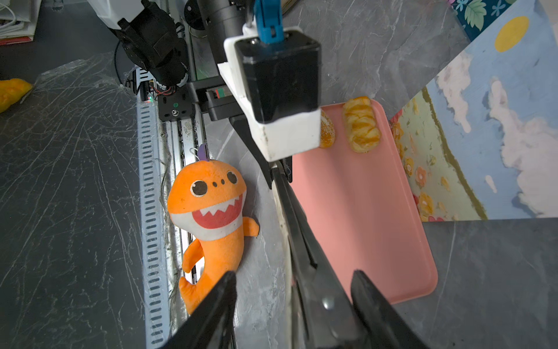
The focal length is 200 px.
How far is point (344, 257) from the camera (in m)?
0.37
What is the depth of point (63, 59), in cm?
44.6
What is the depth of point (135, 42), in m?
0.31
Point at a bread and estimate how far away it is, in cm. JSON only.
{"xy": [359, 120], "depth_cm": 39.6}
